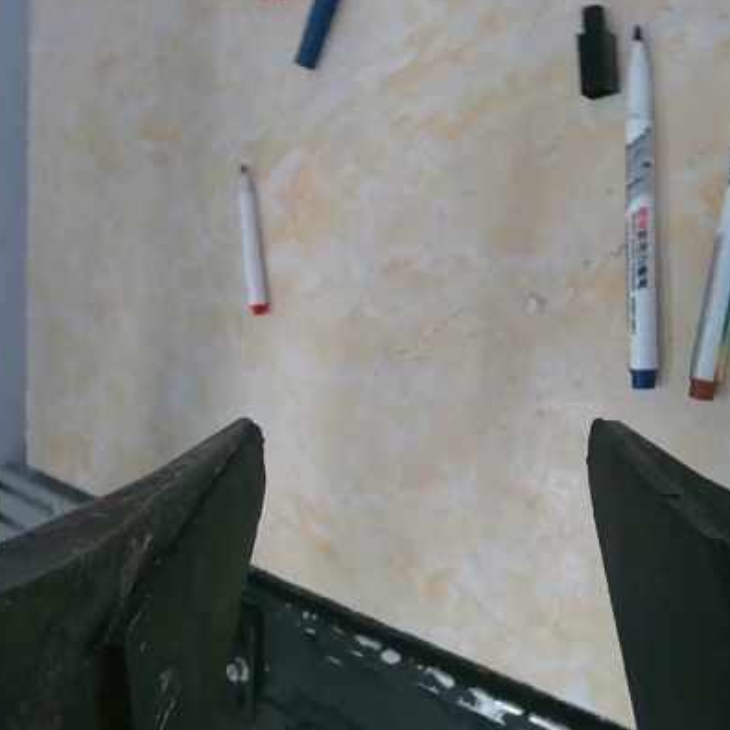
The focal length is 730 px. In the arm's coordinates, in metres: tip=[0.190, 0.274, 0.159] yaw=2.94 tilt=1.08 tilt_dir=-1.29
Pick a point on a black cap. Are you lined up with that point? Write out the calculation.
Black cap: at (598, 52)
Spot straight below the gripper: (696, 418)
Error right in the picture ~ -0.030 m
Error up in the picture ~ 0.137 m
Picture right, in the arm's axes = (cos(yaw), sin(yaw)) = (cos(2.94), sin(2.94)) = (-0.980, 0.200)
Picture up, in the arm's axes = (-sin(yaw), cos(yaw)) = (-0.200, -0.980)
Move = error right * picture right + error up * picture up = -0.030 * (-0.980, 0.200) + 0.137 * (-0.200, -0.980) = (0.002, -0.140) m
Goal = tip + move = (0.190, 0.274) + (0.002, -0.140) = (0.192, 0.134) m
Length of the move = sqrt(0.002**2 + (-0.140)**2) = 0.140 m
Lined up (within 0.02 m)? 0.140 >= 0.02, so no
